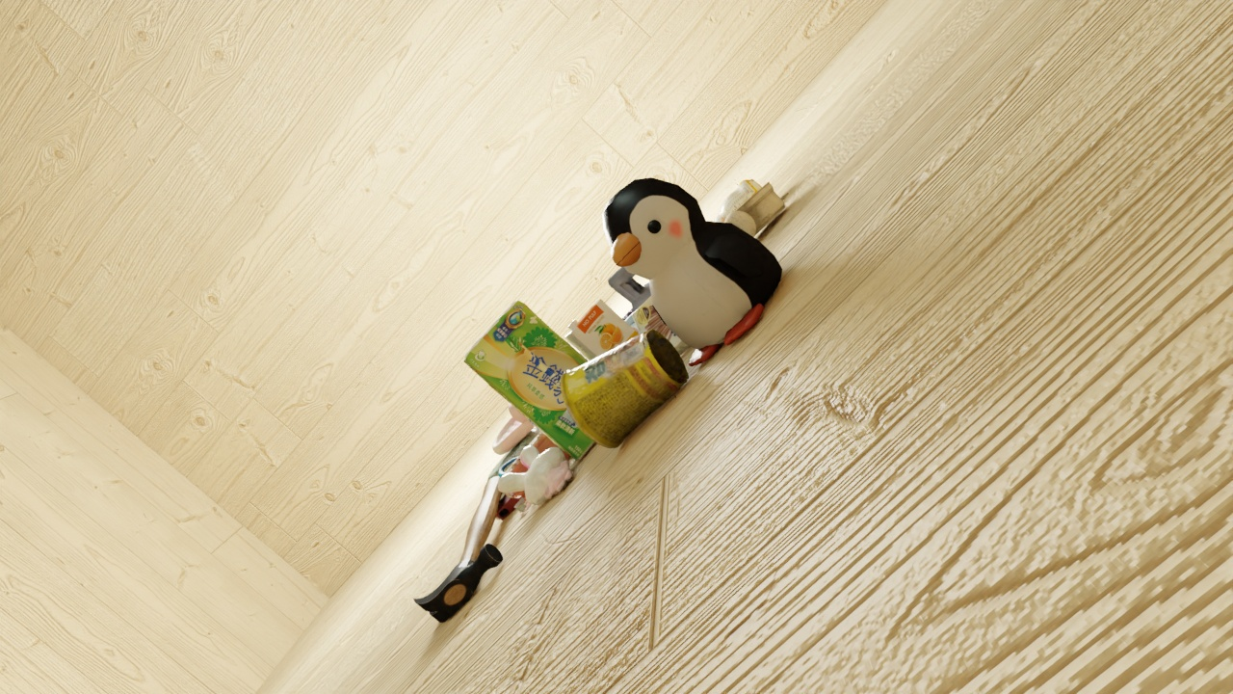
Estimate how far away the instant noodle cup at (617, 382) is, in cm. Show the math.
Edges: (577, 424), (669, 341)
True size: about 13.0 cm
Apparent size = sqrt((669 - 577)^2 + (424 - 341)^2) = 124 px
Focal length: about 880 px
Distance from the camera = focal length * true size / apparent size = 880 * 13.0 / 124 = 92.3 cm
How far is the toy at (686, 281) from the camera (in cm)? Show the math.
Edges: (632, 180), (747, 331)
True size: about 19.5 cm
Apparent size = sqrt((747 - 632)^2 + (331 - 180)^2) = 190 px
Distance from the camera = focal length * true size / apparent size = 880 * 19.5 / 190 = 90.3 cm
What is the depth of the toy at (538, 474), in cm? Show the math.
Edges: (503, 493), (565, 455)
True size: about 9.0 cm
Apparent size = sqrt((565 - 503)^2 + (493 - 455)^2) = 73 px
Distance from the camera = focal length * true size / apparent size = 880 * 9.0 / 73 = 108.5 cm
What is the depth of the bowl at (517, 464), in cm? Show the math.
Edges: (533, 429), (503, 508)
True size: about 13.9 cm
Apparent size = sqrt((533 - 503)^2 + (508 - 429)^2) = 85 px
Distance from the camera = focal length * true size / apparent size = 880 * 13.9 / 85 = 143.9 cm
